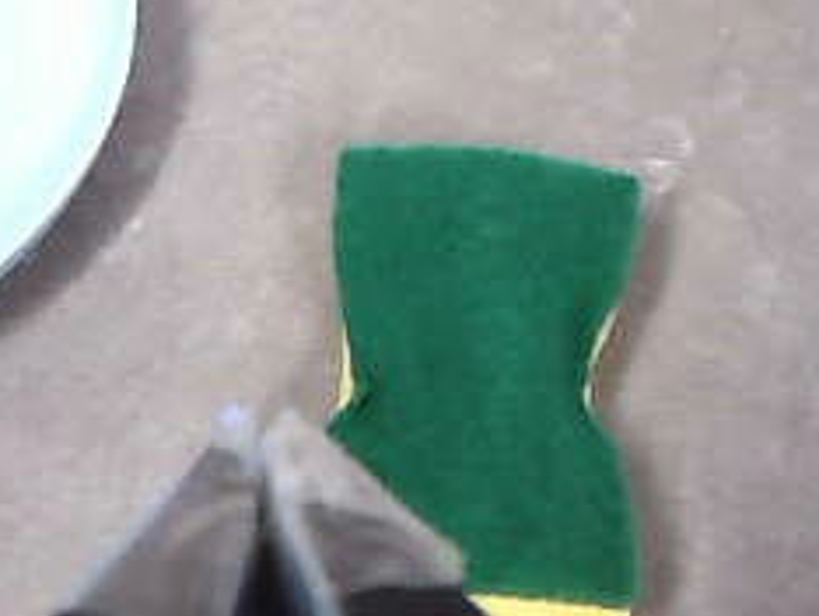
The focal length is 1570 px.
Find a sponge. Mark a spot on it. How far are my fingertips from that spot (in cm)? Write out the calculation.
Where the fingertips would meet: pixel (264, 468), depth ~ 13.4 cm
Sponge: pixel (484, 257), depth ~ 33.3 cm
Ahead = object depth - fingertip depth = 33.3 - 13.4 = 19.9 cm
Right of the fingertips ~ 4.6 cm
Down from the fingertips ~ -0.6 cm
Distance = sqrt(ahead**2 + right**2 + down**2) = sqrt(19.9**2 + 4.6**2 + (-0.6)**2) = 20.4 cm
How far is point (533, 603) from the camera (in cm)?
30.0
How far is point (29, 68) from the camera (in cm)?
39.8
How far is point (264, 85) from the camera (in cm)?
40.2
